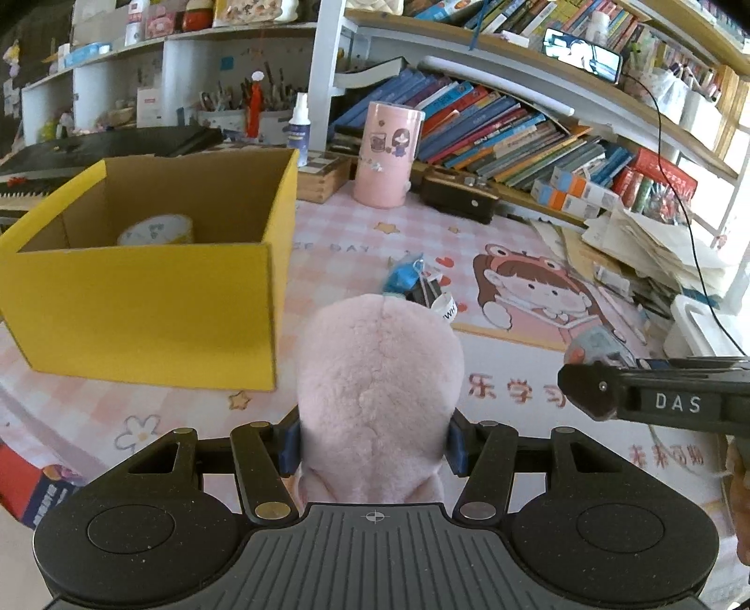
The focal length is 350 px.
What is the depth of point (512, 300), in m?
0.387
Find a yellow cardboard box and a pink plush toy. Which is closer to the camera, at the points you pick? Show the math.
Yellow cardboard box: pixel (191, 314), depth ≈ 18.2 cm
Pink plush toy: pixel (378, 363), depth ≈ 11.6 cm
Compare the depths: 11.6 < 18.2
Closer to the camera: pink plush toy
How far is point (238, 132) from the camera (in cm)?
70.0
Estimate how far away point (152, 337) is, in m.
0.188
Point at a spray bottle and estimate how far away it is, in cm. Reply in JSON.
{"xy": [298, 132], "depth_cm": 45.0}
